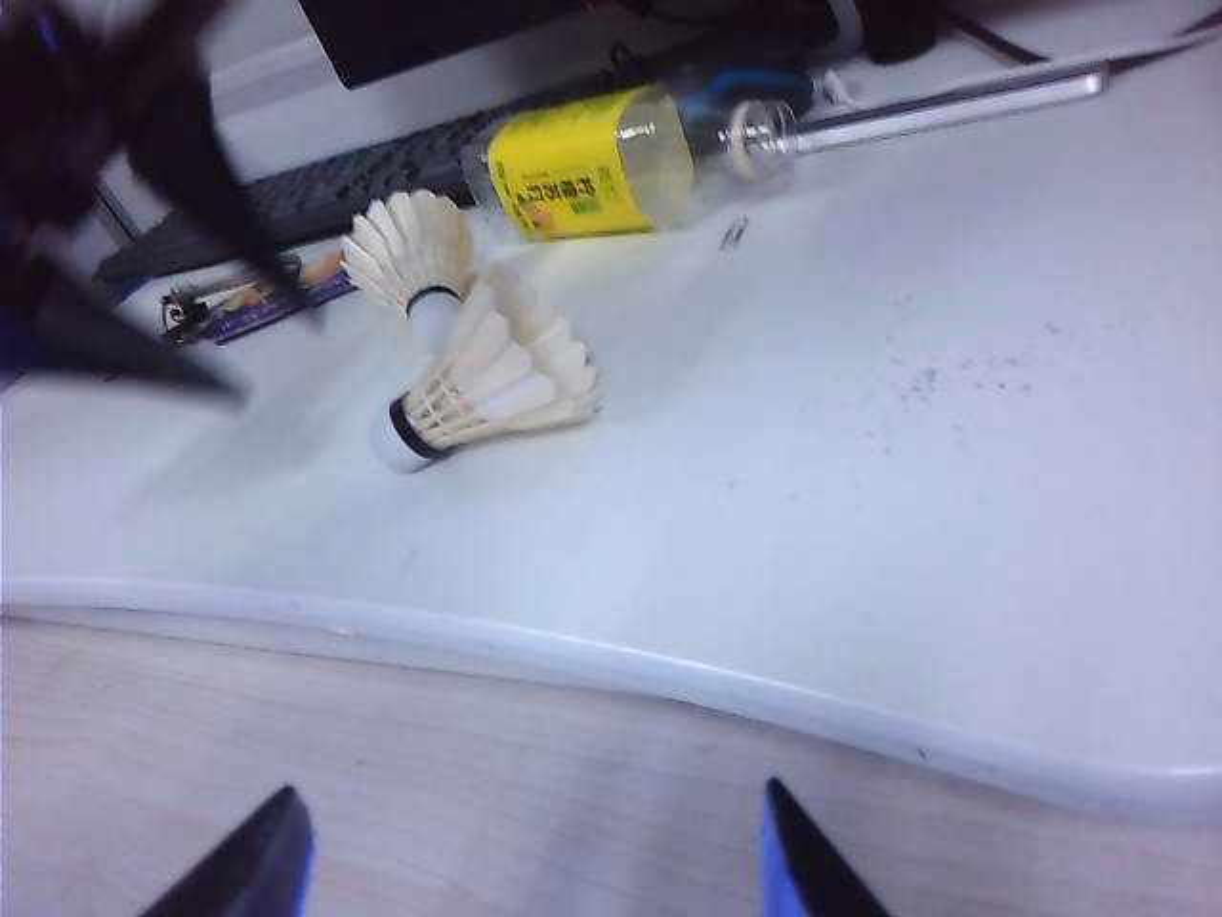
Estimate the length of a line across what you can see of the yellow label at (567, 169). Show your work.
Actual size ≈ 6.2 cm
Edge pixels: (562, 105), (574, 234)
Size in the image = √((574 − 562)² + (234 − 105)²) = 130 px
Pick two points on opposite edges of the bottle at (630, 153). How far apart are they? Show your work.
Actual size ≈ 6.4 cm
Edge pixels: (617, 91), (646, 230)
Size in the image = √((646 − 617)² + (230 − 91)²) = 142 px
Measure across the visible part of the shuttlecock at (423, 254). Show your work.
Actual size ≈ 6.2 cm
Edge pixels: (380, 299), (463, 214)
Size in the image = √((463 − 380)² + (299 − 214)²) = 119 px
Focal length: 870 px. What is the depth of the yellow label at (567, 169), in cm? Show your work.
Depth = focal length × actual size ÷ size in the image = 870 × 6.2 ÷ 130 = 41.5 cm
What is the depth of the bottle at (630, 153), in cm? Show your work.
Depth = focal length × actual size ÷ size in the image = 870 × 6.4 ÷ 142 = 39.2 cm
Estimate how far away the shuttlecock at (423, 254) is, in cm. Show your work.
Depth = focal length × actual size ÷ size in the image = 870 × 6.2 ÷ 119 = 45.3 cm
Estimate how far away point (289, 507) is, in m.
0.348
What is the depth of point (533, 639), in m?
0.244
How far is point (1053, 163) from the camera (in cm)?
33.6
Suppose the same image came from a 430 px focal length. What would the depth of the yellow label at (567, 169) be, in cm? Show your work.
Depth = focal length × actual size ÷ size in the image = 430 × 6.2 ÷ 130 = 20.5 cm
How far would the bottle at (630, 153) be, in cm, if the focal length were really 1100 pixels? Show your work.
Depth = focal length × actual size ÷ size in the image = 1100 × 6.4 ÷ 142 = 49.6 cm
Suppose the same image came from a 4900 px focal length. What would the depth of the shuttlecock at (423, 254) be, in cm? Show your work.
Depth = focal length × actual size ÷ size in the image = 4900 × 6.2 ÷ 119 = 255.3 cm
